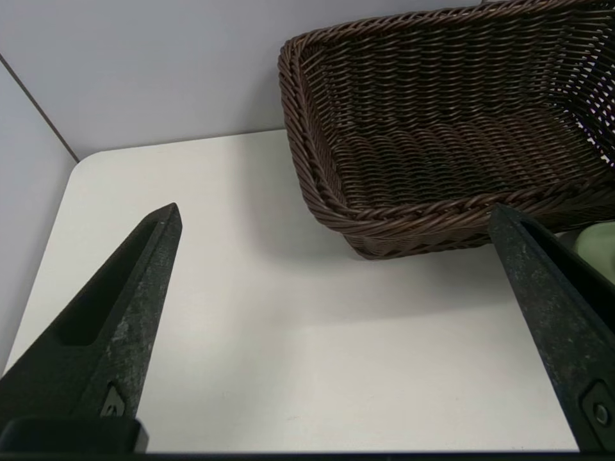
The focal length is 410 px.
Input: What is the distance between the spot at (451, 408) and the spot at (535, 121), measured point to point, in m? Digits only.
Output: 0.274
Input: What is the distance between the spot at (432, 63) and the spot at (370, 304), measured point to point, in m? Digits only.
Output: 0.213
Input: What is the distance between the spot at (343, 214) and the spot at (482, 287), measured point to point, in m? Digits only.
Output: 0.140
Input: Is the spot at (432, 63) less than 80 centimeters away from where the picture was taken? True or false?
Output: True
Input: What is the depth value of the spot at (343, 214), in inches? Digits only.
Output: 9.3
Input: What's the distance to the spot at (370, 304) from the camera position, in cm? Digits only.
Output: 30.7
